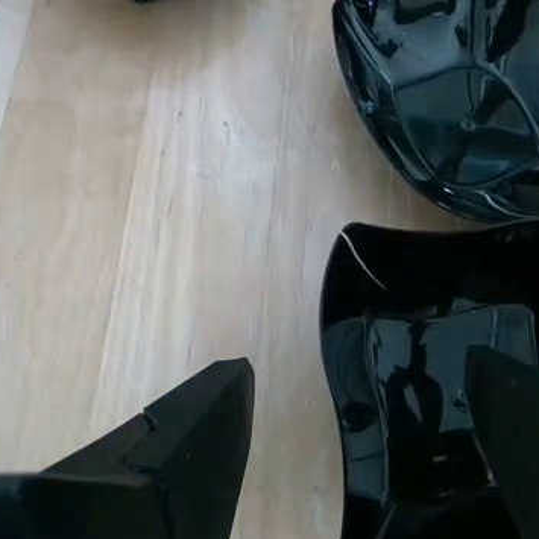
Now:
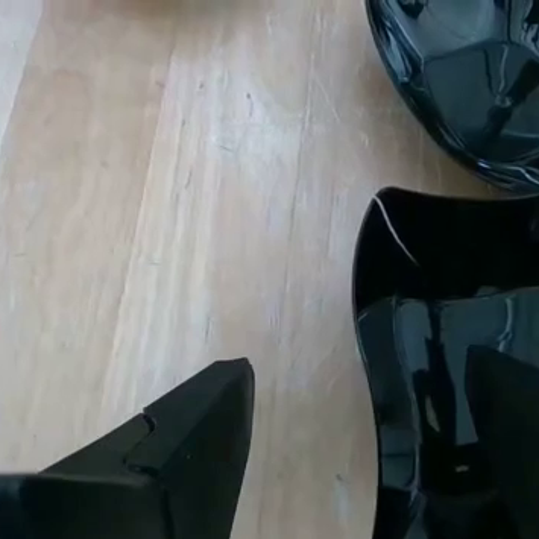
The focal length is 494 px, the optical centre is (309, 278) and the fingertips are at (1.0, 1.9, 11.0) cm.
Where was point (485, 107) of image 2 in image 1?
[451, 131]
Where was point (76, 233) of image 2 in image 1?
[63, 261]
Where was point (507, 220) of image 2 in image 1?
[471, 249]
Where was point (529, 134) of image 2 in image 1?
[492, 158]
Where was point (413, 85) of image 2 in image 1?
[382, 114]
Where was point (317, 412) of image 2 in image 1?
[295, 428]
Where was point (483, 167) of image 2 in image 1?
[448, 194]
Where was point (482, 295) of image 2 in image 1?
[452, 313]
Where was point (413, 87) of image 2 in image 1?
[382, 116]
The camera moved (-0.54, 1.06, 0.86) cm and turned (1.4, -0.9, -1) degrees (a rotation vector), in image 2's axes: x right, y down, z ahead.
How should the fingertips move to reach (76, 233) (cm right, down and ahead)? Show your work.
In image 1: (63, 261)
Lens distortion: small
Corrected for the turn = (63, 261) rotated by (-1.4, 0.9, 1) degrees = (73, 269)
Parallax in y = 269 - 233 = 36 px
Pixels from centre = 269 - 278 = -9 px
Depth = (focal length · move down - pixels from centre · move ahead) / parallax = (494 · 1.06 - (-9) · 0.86) / 36 = (523.64 - (-7.74)) / 36 = 531.38 / 36 = 14.8 cm
Right of the camera = (x - centre x) · depth / focal length = (76 - 309) · 14.8 / 494 = -7.0 cm
Down from the camera = (y - centre y) · depth / focal length = (233 - 278) · 14.8 / 494 = -1.3 cm
From the fingertips = (right, down, depth) - fingertips = (-7.0, -1.3, 14.8) - (1.0, 1.9, 11.0) = (-8.0, -3.2, 3.8) cm
If I closed now, would that point be between the fingertips? no
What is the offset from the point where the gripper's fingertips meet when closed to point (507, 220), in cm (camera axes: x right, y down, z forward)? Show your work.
In image 1: (471, 249)
Lens distortion: small
Corrected for the turn = (471, 249) rotated by (-1.4, 0.9, 1) degrees = (480, 264)
Parallax in y = 264 - 220 = 44 px
Pixels from centre = 264 - 278 = -14 px
Depth = (focal length · move down - pixels from centre · move ahead) / parallax = (494 · 1.06 - (-14) · 0.86) / 44 = (523.64 - (-12.04)) / 44 = 535.68 / 44 = 12.2 cm
Right of the camera = (x - centre x) · depth / focal length = (507 - 309) · 12.2 / 494 = 4.9 cm
Down from the camera = (y - centre y) · depth / focal length = (220 - 278) · 12.2 / 494 = -1.4 cm
From the fingertips = (right, down, depth) - fingertips = (4.9, -1.4, 12.2) - (1.0, 1.9, 11.0) = (3.9, -3.3, 1.2) cm
If I closed now, would that point be between the fingertips? no
